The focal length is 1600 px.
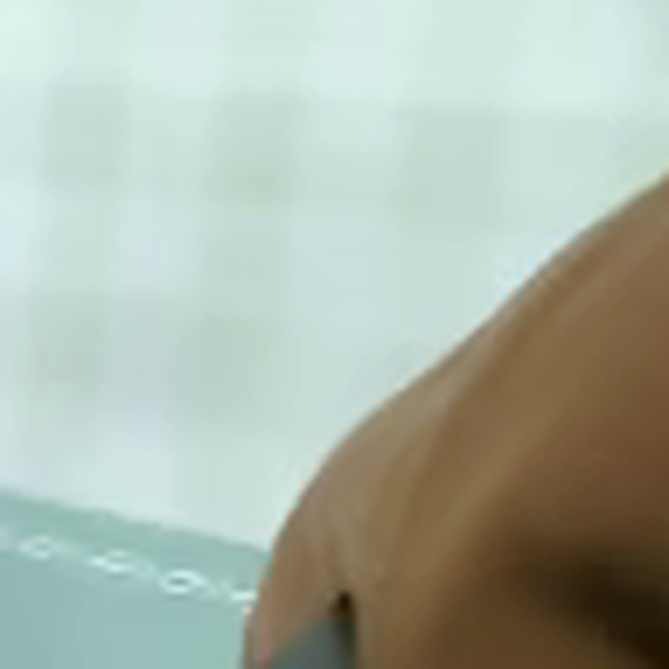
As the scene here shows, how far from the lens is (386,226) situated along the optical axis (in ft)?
1.762

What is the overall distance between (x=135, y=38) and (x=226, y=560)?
19.4 centimetres

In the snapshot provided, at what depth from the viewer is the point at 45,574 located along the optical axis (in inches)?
25.14

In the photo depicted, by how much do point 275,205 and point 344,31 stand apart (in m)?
0.066

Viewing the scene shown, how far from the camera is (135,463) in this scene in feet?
1.994

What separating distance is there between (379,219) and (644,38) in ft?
0.361

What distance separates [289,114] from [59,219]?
115 mm

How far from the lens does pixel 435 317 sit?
20.86 inches

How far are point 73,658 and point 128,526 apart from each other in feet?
0.204

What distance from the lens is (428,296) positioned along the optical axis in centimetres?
53.1

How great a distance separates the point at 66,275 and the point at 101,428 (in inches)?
2.39

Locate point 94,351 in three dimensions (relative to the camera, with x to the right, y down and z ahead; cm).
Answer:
(-9.2, 0.7, 61.5)

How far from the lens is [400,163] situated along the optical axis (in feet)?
1.745

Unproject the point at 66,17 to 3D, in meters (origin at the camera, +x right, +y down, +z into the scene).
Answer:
(-0.100, -0.119, 0.599)

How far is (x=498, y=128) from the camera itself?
51.1 centimetres

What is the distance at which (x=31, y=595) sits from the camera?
64.4cm

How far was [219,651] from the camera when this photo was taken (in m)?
0.591

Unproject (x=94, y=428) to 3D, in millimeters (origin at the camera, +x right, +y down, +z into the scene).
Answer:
(-92, 36, 619)
